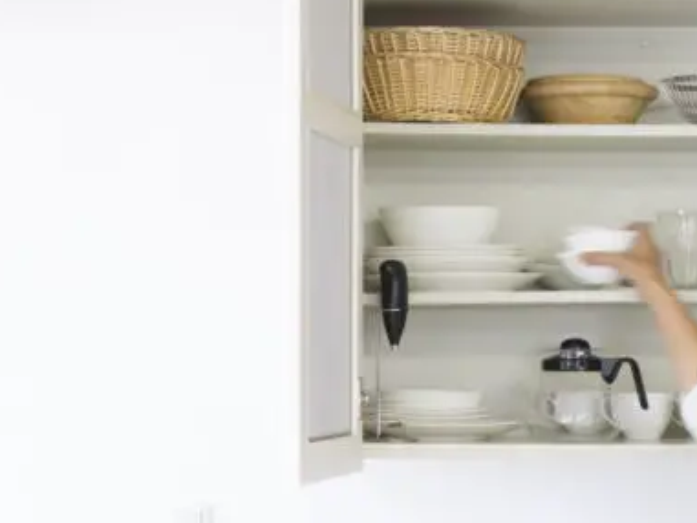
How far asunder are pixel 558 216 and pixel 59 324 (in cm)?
85

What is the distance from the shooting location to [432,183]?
3.06 meters

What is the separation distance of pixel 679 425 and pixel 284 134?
80 cm

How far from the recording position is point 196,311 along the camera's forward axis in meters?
3.08

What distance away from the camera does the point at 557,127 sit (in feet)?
9.32

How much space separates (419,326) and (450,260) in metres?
0.22

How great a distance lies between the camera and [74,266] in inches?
121

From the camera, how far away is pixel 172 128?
10.1 feet

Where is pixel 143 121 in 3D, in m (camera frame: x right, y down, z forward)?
(-0.34, -0.23, 3.09)

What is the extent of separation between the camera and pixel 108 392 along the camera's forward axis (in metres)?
3.06

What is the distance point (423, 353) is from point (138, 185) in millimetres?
552

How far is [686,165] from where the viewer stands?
3.08m

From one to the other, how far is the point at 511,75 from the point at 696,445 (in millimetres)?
627

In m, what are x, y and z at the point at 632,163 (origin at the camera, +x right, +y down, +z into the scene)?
(0.46, -0.16, 3.07)

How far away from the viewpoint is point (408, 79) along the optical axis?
2820 mm

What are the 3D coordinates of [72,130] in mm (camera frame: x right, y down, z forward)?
(-462, -219, 3081)

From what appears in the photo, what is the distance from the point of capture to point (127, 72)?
10.1 ft

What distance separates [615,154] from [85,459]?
1.01 meters
